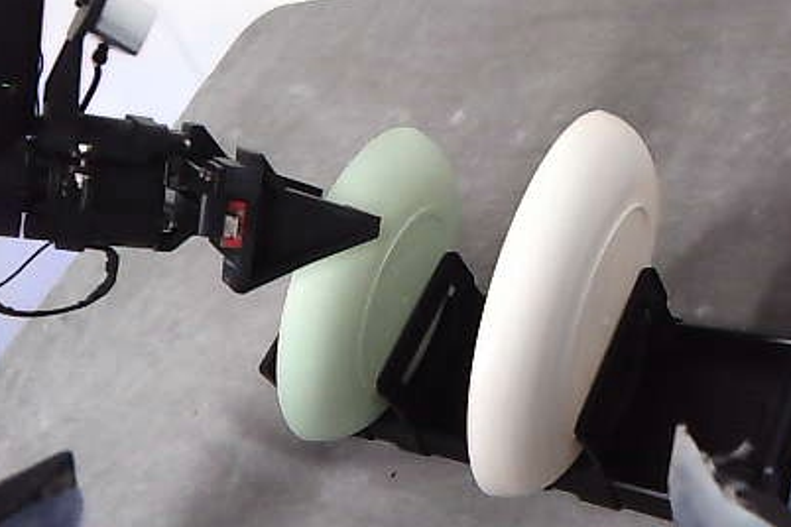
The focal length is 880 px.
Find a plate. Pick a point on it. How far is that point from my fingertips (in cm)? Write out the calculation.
Where the fingertips would meet: at (382, 477), depth ≈ 13.4 cm
Plate: at (353, 299), depth ≈ 46.8 cm
Forward = object depth − fingertip depth = 46.8 − 13.4 = 33.4 cm
Right of the fingertips ≈ -1.6 cm
Down from the fingertips ≈ -2.9 cm
Total distance = √(forward² + right² + down²) = √(33.4² + (-1.6)² + (-2.9)²) = 33.6 cm
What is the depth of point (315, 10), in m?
1.05
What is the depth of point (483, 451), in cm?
39.3
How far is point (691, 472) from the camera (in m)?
0.13
